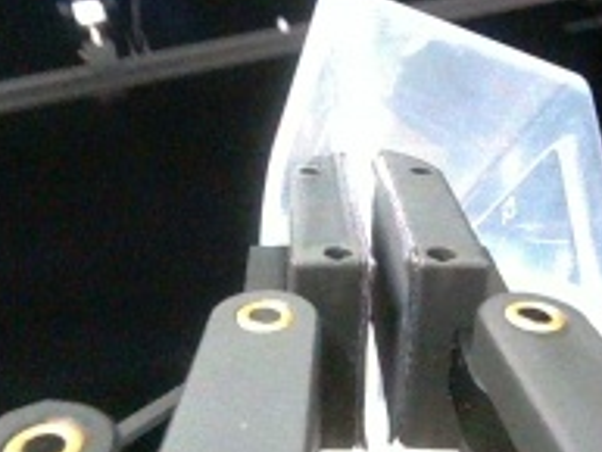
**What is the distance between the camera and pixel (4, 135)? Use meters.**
1.037 meters

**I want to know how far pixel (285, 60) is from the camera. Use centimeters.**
113.2 centimeters

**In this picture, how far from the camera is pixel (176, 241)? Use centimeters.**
116.3 centimeters

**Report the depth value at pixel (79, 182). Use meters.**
1.088 meters

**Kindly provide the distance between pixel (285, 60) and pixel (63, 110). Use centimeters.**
36.9 centimeters

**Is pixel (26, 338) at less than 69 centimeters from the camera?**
nope

